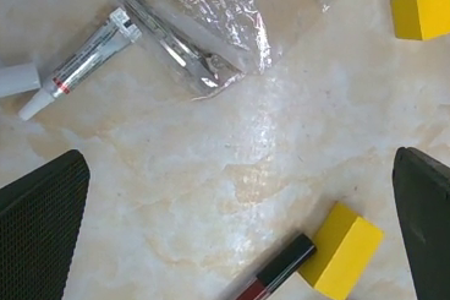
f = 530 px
### Teleop here, how wide is the yellow block at pixel 347,239 so I can set the jaws, in cm? Answer in JSON.
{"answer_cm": 3.5}

### camera to the yellow block at pixel 347,239 distance pls
Give it in cm. Answer in JSON.
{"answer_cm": 30.7}

### What is the real-world size of the yellow block at pixel 347,239 at its longest, in cm? Answer in JSON.
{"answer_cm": 4.9}

